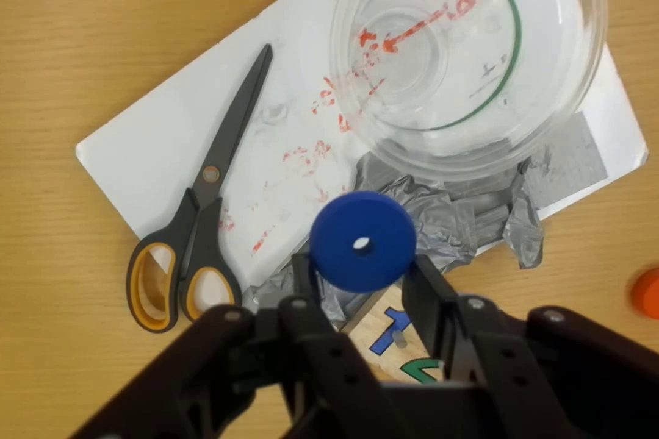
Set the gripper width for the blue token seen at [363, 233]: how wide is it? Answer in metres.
In reality, the blue token seen at [363, 233] is 0.037 metres wide.
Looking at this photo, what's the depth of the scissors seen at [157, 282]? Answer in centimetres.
From where the picture was taken, the scissors seen at [157, 282] is about 30.9 centimetres away.
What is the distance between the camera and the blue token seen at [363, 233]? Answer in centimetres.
From the lens, the blue token seen at [363, 233] is about 15.5 centimetres away.
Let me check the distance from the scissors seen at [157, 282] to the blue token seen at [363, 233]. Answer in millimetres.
The Euclidean distance from the scissors seen at [157, 282] to the blue token seen at [363, 233] measures 195 millimetres.
